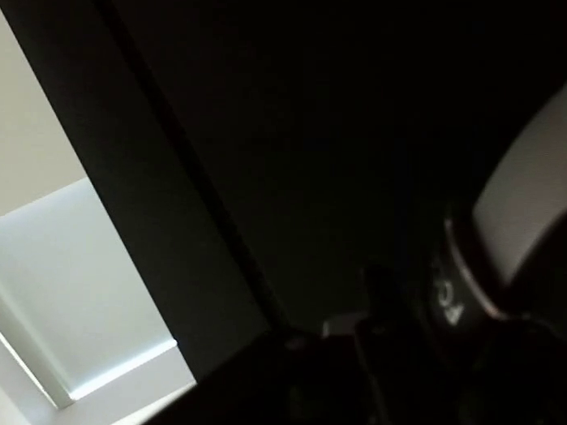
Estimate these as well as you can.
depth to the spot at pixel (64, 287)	318 centimetres
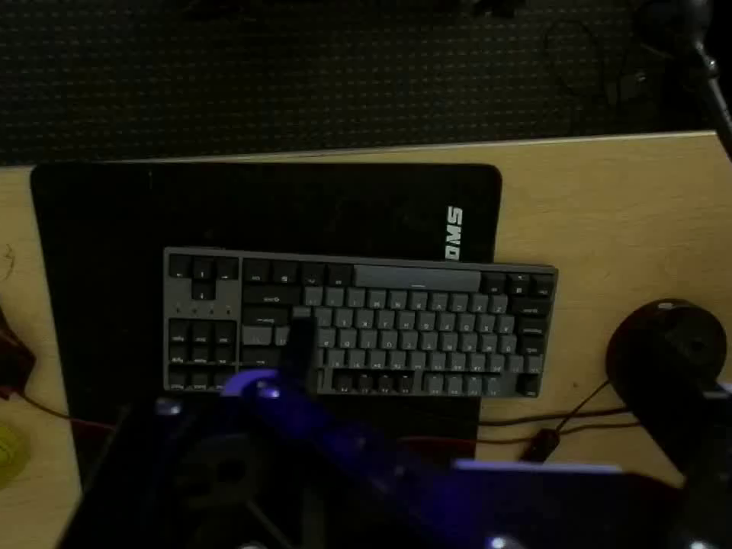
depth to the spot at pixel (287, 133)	105 centimetres
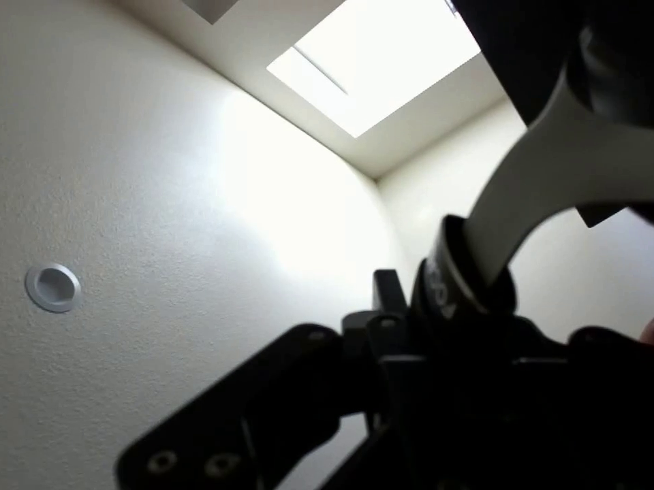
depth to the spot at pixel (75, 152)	210 centimetres
